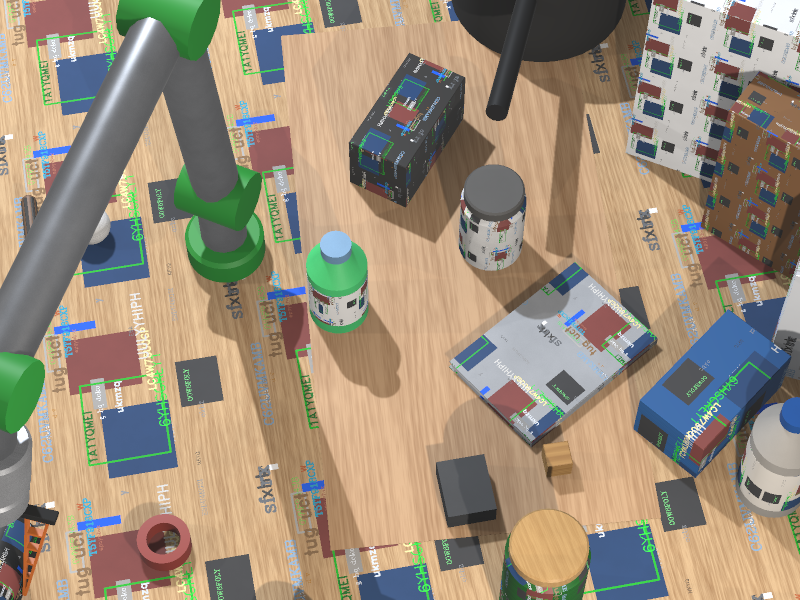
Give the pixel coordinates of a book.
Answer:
(553, 353)

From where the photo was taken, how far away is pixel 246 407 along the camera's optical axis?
196.8 cm

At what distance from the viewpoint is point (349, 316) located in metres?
1.98

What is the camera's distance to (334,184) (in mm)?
2097

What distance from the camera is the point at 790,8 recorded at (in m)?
1.87

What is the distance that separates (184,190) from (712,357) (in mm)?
531

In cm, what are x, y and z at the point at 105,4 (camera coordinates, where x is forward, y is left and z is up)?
(221.5, 32.4, 32.5)

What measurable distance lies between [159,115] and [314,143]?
6.67 inches

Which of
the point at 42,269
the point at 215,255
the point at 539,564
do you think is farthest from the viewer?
the point at 215,255

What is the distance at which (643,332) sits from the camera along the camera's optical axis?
199.7cm

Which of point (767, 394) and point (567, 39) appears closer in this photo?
point (767, 394)

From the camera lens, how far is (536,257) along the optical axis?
2053 mm

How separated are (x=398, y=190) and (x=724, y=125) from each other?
1.099 ft

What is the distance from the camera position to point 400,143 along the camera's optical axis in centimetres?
203.3

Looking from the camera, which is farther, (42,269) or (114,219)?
(114,219)

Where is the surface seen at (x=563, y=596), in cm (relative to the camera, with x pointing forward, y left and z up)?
(175.0, -14.2, -25.8)

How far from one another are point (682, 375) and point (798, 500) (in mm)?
159

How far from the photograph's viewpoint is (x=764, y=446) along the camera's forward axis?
71.66 inches
